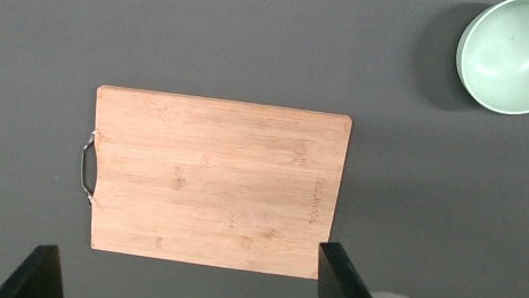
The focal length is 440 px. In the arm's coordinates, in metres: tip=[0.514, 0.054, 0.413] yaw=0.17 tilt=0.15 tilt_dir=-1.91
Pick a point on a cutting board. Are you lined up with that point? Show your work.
Cutting board: at (217, 179)
Where the gripper would land: (233, 82)
Gap right in the image ≈ -0.024 m
Gap up in the image ≈ -0.130 m
Image right, in the arm's axes = (cos(yaw), sin(yaw)) = (cos(0.17), sin(0.17)) = (0.986, 0.169)
Image up, in the arm's axes = (-sin(yaw), cos(yaw)) = (-0.169, 0.986)
Move = gap right · image right + gap up · image up = -0.024 · (0.986, 0.169) + (-0.130) · (-0.169, 0.986) = (-0.002, -0.132) m
Target = tip + move = (0.514, 0.054) + (-0.002, -0.132) = (0.512, -0.078) m
Distance to move = √((-0.002)² + (-0.132)²) = 0.132 m
Lined up (within 0.02 m)? 0.132 ≥ 0.02, so no
